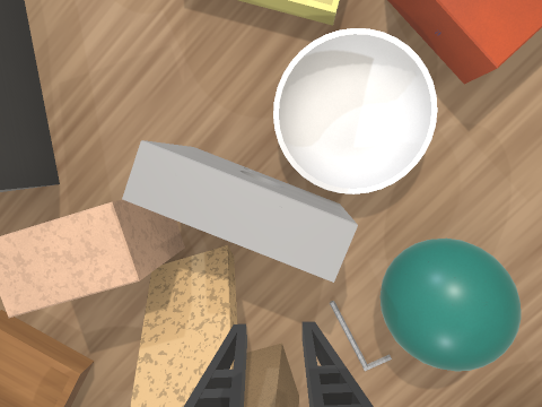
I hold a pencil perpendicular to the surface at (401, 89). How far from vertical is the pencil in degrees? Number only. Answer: 41
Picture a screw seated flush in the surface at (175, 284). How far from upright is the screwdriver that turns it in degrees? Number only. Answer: 53
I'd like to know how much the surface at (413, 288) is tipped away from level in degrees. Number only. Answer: 53
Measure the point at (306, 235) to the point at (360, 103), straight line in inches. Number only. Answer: 3.9
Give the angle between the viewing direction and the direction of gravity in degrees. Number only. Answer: 8
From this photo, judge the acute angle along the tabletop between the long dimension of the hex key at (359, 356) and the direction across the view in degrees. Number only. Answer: 62
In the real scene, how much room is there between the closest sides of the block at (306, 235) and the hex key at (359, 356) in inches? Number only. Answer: 1.4
